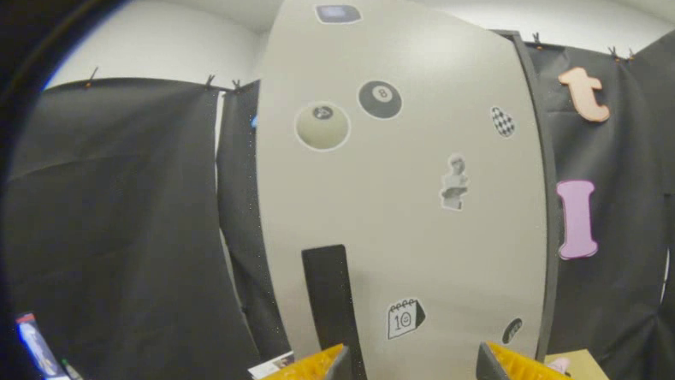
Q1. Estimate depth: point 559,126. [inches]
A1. 28.4 in.

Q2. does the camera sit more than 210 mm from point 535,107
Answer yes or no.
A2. Yes.

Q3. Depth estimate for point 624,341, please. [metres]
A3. 0.454 m.

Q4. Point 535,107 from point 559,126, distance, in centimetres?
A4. 61.9 cm.

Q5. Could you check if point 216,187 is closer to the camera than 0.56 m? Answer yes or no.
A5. No.

